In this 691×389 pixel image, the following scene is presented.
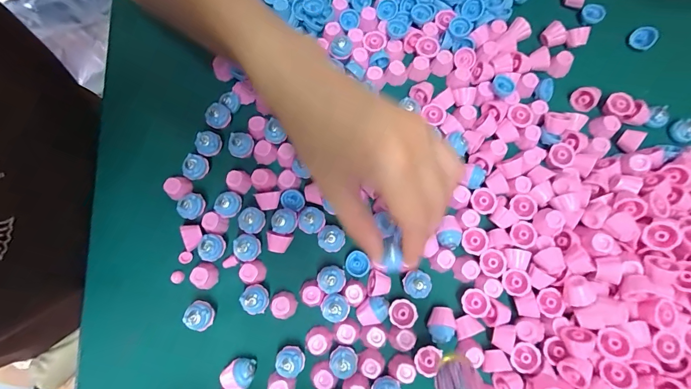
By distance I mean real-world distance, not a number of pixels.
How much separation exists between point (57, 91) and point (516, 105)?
37.1 cm

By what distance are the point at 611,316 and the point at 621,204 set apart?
82 millimetres

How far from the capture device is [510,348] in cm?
25.2

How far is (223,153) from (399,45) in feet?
0.594

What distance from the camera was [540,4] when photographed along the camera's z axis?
330mm

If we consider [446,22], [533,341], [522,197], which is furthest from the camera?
[446,22]

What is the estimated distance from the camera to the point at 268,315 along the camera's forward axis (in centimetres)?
27.4

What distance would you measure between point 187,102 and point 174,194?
3.52 inches

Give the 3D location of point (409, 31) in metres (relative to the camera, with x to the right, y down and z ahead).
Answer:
(0.057, -0.144, 0.308)

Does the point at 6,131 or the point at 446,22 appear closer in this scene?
the point at 6,131

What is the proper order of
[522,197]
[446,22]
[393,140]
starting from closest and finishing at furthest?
[393,140], [522,197], [446,22]

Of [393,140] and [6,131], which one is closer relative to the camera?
[393,140]

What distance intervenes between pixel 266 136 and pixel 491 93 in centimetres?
19.3

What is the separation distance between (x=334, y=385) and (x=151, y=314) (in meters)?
0.158

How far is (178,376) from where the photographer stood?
10.48 inches

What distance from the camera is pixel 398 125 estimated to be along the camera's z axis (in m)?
0.170

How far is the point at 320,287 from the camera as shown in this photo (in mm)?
263

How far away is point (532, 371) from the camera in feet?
0.817

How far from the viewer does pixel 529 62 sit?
300mm

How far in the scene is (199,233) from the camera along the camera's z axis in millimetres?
275

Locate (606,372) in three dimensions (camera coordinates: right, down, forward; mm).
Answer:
(180, 123, 240)

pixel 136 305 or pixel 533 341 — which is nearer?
pixel 533 341

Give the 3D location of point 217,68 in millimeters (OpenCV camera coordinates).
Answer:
(-113, -112, 308)
